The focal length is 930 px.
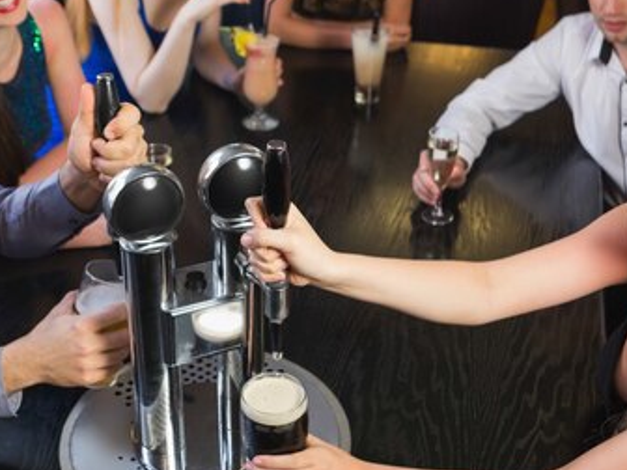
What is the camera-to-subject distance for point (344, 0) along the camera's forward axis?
2.95 meters

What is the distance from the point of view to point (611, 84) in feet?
7.26

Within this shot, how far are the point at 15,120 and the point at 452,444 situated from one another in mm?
1377

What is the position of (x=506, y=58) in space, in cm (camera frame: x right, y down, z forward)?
(51, -47, 250)

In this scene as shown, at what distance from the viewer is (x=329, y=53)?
260cm

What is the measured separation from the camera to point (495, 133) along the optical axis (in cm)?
213

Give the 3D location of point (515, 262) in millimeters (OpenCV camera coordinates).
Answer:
(318, 42, 1497)

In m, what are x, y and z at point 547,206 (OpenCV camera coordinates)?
(0.45, -0.06, 1.82)

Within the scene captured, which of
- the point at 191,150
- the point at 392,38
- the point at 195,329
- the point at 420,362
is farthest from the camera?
the point at 392,38

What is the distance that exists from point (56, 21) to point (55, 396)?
135cm

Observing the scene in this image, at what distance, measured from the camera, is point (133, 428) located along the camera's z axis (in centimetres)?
120

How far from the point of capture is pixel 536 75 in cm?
221

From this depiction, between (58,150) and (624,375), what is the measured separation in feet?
4.45

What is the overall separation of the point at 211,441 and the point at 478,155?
105 cm

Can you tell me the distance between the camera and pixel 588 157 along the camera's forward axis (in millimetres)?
2049

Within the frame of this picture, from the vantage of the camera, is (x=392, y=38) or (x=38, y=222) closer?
(x=38, y=222)

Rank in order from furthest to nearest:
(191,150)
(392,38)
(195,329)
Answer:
(392,38)
(191,150)
(195,329)

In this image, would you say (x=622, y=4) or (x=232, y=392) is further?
(x=622, y=4)

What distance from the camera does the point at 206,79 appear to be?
2.43m

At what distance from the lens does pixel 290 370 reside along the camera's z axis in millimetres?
1318

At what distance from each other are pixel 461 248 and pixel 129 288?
784 millimetres

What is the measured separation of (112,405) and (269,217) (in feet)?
1.31

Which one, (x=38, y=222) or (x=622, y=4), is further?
(x=622, y=4)
